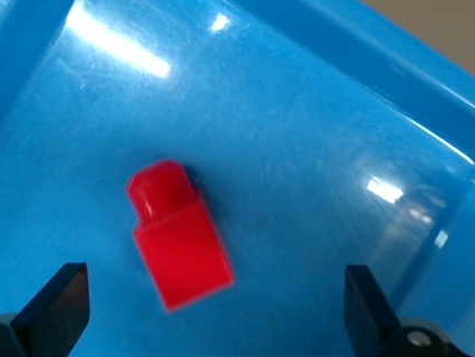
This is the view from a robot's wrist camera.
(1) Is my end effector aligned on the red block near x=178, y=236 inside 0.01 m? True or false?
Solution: False
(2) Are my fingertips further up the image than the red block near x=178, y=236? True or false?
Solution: False.
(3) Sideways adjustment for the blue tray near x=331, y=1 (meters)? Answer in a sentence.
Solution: Measured sideways from the fingers, the position of the blue tray near x=331, y=1 is 0.047 m right.
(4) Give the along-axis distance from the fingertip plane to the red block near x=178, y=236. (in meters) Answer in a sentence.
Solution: Depth-wise, along the approach, the red block near x=178, y=236 lies in front of the fingers by 0.019 m.
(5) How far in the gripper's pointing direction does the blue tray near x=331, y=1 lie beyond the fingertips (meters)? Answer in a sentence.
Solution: Depth-wise, along the approach, the blue tray near x=331, y=1 lies in front of the fingers by 0.027 m.
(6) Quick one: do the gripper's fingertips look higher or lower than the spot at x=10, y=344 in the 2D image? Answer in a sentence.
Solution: In the 2D image, the gripper's fingertips appear higher than the spot at x=10, y=344.
